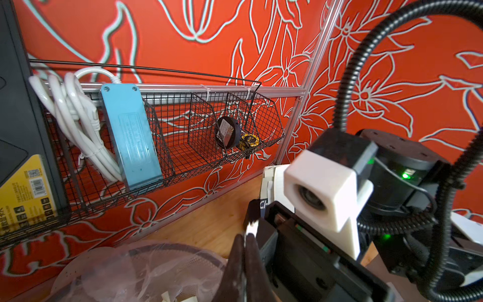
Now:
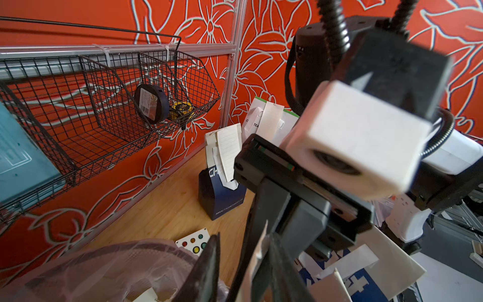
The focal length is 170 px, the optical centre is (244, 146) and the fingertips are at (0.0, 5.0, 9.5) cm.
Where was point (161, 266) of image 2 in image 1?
[212, 280]
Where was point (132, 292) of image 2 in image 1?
[182, 293]
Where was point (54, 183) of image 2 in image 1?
[158, 182]
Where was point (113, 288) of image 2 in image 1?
[172, 282]
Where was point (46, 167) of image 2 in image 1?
[156, 168]
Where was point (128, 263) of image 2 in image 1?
[188, 264]
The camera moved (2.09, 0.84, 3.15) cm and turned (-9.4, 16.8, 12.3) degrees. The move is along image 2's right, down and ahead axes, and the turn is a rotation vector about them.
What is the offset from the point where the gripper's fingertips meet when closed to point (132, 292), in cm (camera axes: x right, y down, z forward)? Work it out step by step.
In image 1: (182, 293)
Lens distortion: small, but non-square pixels can throw off triangulation
Estimated depth: about 20.9 cm
Right of the camera: about -13.8 cm
Down from the camera: about 16.9 cm
Offset = (right, down, depth) - fingertips = (-13.8, 16.9, 20.9) - (0.0, 5.0, 9.5) = (-13.8, 11.9, 11.4) cm
Is that point where the fingertips would close? no
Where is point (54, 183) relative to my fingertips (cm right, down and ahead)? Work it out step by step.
In image 1: (158, 182)
Lens distortion: small
Corrected for the turn = (158, 182) rotated by (9.4, -16.8, -12.3) degrees = (97, 185)
Parallax in x = 97 - 54 = 43 px
Pixels from centre = 97 - 244 = -147 px
Depth = (focal length * move right - pixels from centre * move ahead) / parallax = (170 * 2.09 - (-147) * 3.15) / 43 = (355.3 - (-463.05)) / 43 = 818.35 / 43 = 19.0 cm
Right of the camera: about -21.4 cm
Down from the camera: about 4.0 cm
Offset = (right, down, depth) - fingertips = (-21.4, 4.0, 19.0) - (0.0, 5.0, 9.5) = (-21.4, -1.0, 9.5) cm
Is that point where the fingertips would close? no
